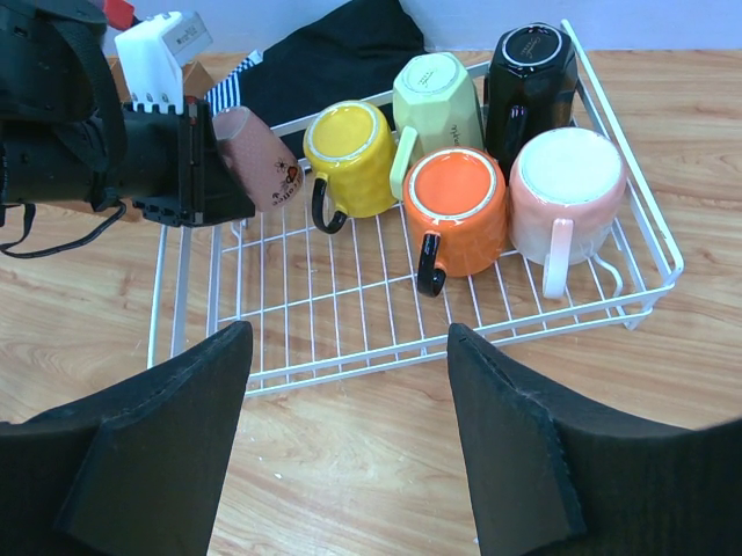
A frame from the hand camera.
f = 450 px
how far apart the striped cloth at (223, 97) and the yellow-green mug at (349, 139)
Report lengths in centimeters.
35.2
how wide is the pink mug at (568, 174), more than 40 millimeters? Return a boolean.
true
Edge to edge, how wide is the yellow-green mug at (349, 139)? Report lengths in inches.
3.0
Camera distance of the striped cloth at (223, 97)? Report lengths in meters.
0.670
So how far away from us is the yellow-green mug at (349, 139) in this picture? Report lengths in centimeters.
41.6
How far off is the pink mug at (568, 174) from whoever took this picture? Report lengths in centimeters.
33.7
